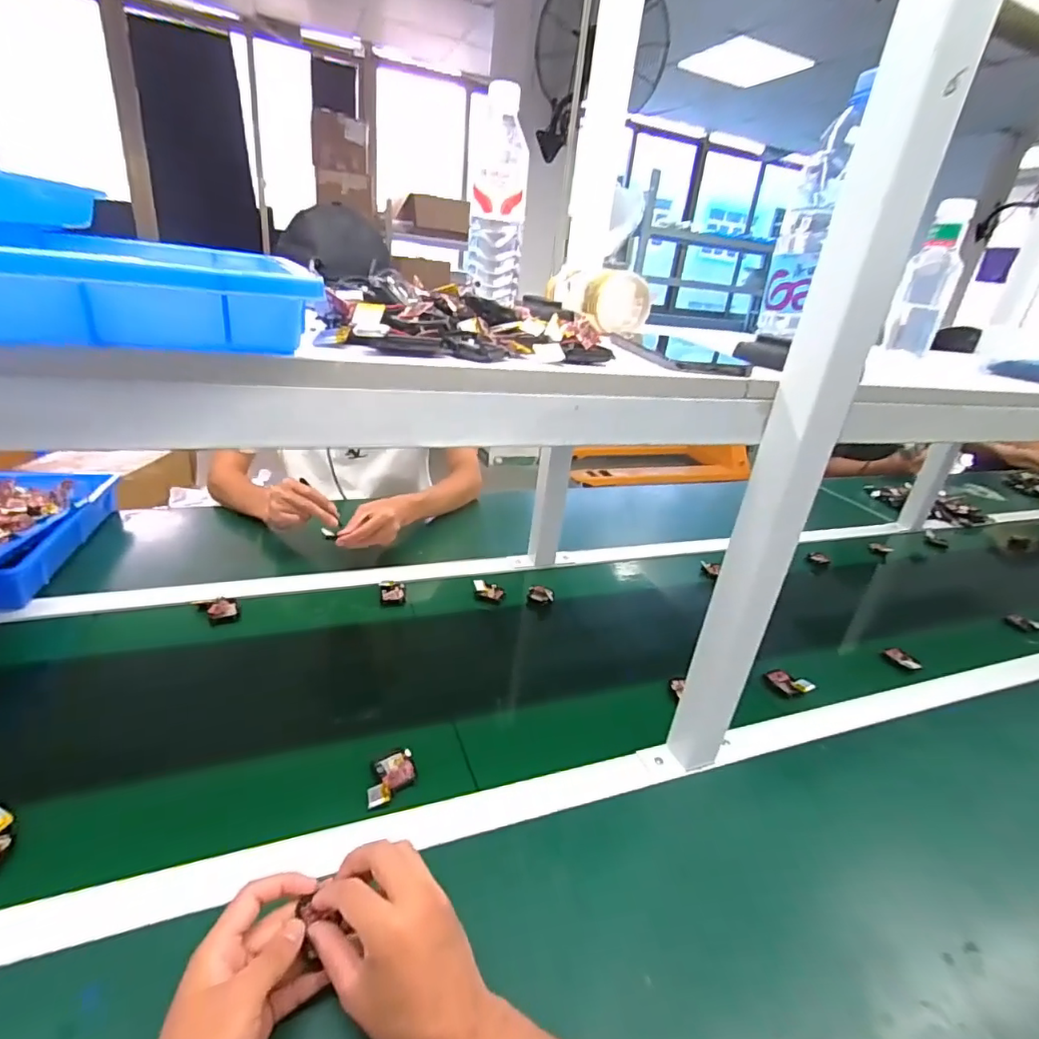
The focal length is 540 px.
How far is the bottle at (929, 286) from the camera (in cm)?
76.0
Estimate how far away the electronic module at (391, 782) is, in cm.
53.9
